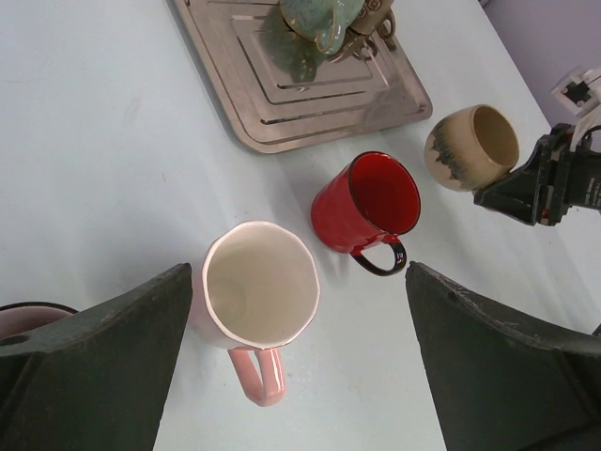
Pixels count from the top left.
Q1. If the gripper ignored the item closer to the image's top edge, which of the red mug at (374, 188) or the green mug at (320, 21) would it pick?
A1. The red mug.

Q2. Seen from the wrist camera, should the robot steer its gripper right or left to retreat from the red mug at (374, 188)?
A2. Left.

